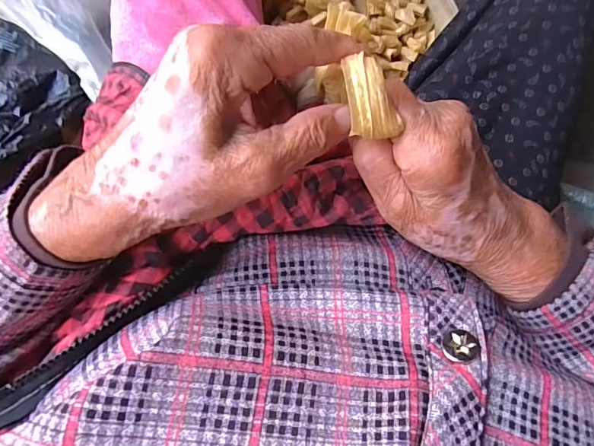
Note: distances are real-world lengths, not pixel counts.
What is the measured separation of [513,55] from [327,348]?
33.3 centimetres

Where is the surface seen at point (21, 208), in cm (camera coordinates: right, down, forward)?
(-12.1, -0.7, 20.2)

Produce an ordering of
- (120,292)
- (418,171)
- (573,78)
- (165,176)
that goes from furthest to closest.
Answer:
1. (573,78)
2. (120,292)
3. (418,171)
4. (165,176)

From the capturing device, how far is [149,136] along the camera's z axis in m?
0.176

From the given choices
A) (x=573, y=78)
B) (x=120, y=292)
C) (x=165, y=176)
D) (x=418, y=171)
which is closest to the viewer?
(x=165, y=176)

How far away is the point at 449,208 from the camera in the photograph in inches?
8.06

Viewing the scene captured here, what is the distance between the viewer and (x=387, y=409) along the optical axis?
18.2 cm

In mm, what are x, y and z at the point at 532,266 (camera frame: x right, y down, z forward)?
(127, 23, 227)

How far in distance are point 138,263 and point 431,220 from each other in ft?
0.498

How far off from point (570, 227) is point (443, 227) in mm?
101

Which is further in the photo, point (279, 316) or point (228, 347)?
point (279, 316)

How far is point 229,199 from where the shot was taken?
0.602 feet

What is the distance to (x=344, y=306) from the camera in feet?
0.697

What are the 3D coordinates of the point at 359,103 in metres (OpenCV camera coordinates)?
(0.027, -0.051, 0.187)

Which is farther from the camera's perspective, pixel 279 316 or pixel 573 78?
pixel 573 78

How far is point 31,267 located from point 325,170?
14.9 centimetres

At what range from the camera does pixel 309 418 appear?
17.9 cm

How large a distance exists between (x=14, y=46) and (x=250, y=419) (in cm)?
73.8

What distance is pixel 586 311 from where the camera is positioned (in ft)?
0.728

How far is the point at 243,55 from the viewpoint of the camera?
17.0 cm

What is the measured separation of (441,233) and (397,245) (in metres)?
0.047

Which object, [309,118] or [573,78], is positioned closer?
[309,118]

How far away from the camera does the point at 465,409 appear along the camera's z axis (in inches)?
7.19
